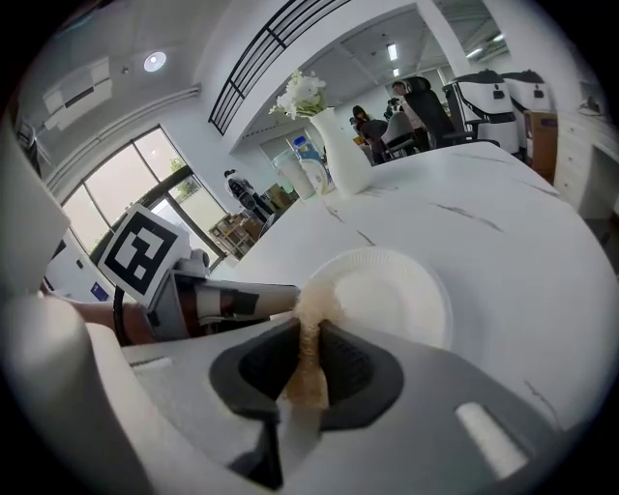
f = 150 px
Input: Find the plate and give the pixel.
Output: (392, 295)
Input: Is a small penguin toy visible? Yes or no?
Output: No.
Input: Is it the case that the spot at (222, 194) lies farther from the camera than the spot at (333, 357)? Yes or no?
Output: Yes.
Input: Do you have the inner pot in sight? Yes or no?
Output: No.
